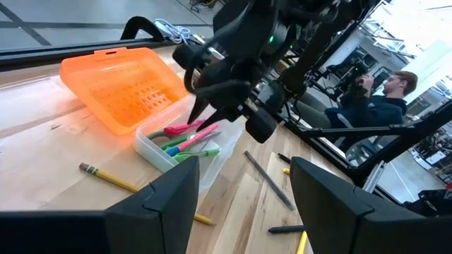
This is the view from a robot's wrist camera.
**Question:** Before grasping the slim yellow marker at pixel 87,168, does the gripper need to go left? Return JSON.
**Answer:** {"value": true}

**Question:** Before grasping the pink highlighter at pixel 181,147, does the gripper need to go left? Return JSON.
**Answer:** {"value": true}

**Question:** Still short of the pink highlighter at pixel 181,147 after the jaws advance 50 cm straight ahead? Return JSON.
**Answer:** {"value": false}

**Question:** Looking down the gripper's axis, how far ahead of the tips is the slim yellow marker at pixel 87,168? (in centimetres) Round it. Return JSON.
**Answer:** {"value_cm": 14}

